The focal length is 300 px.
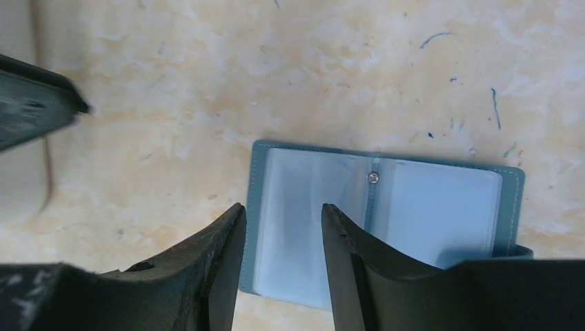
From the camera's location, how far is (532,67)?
0.169m

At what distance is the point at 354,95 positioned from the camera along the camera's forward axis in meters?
0.190

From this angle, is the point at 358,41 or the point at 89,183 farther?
the point at 89,183

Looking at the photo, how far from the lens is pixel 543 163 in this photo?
0.168m

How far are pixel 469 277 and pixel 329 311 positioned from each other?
16.8 centimetres

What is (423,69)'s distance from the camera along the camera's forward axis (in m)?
0.181

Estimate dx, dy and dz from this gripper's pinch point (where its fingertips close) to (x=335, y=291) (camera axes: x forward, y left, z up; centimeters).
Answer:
(-3.8, -2.0, -2.6)

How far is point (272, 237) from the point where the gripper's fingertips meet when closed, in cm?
4.9

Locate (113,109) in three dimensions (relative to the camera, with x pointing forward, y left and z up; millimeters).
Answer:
(229, 139, 45)

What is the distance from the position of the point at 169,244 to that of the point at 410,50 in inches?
8.37

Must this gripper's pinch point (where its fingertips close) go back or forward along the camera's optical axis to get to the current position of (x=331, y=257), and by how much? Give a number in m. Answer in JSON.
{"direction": "back", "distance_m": 0.030}

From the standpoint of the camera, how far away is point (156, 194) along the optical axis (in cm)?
22.2

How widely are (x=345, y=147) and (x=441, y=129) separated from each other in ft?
0.192

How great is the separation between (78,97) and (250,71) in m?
0.115

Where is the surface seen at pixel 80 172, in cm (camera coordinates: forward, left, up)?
(23.7, 17.1, -0.4)

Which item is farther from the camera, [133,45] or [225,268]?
[133,45]

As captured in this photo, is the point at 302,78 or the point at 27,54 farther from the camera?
the point at 27,54

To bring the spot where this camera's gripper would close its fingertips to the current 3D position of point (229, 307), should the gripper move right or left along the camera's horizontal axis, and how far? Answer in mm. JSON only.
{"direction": "left", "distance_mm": 19}

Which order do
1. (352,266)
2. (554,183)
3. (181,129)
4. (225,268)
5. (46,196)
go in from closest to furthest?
(352,266)
(225,268)
(554,183)
(181,129)
(46,196)

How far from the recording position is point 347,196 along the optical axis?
18.2 cm

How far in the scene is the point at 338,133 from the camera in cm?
19.3

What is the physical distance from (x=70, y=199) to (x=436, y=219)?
271 millimetres

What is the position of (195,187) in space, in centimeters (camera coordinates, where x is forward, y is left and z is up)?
(21.5, 7.0, -1.5)

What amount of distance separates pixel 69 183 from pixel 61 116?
179 millimetres

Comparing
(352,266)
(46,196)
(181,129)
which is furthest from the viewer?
(46,196)

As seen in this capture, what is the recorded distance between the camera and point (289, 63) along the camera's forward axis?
0.199m

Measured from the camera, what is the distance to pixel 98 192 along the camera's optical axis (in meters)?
0.234
